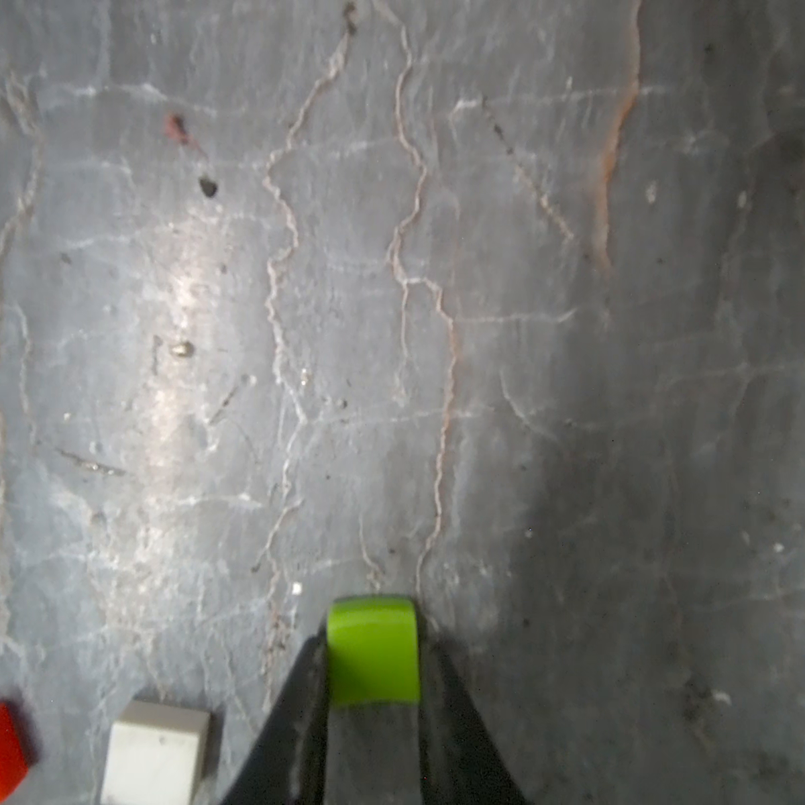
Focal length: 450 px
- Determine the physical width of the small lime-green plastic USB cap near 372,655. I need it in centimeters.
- 1.8 centimeters, roughly.
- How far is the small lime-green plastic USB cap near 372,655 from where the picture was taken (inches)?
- Looks like 3.5 inches.
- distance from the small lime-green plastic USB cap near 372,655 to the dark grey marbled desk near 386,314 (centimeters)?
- 6.3 centimeters or so.
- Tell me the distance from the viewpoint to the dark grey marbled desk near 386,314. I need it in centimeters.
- Somewhere near 9.3 centimeters.
